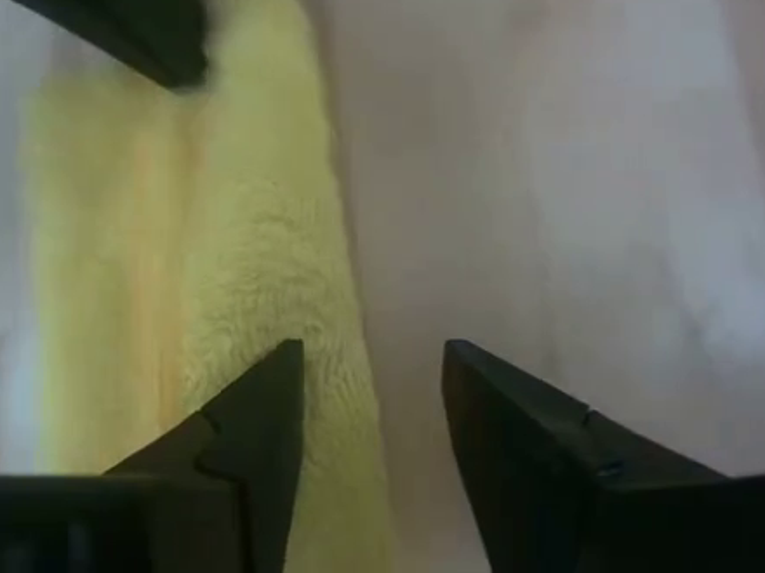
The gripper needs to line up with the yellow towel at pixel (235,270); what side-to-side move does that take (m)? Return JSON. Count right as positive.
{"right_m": -0.030}

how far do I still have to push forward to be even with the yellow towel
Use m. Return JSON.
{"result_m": 0.024}

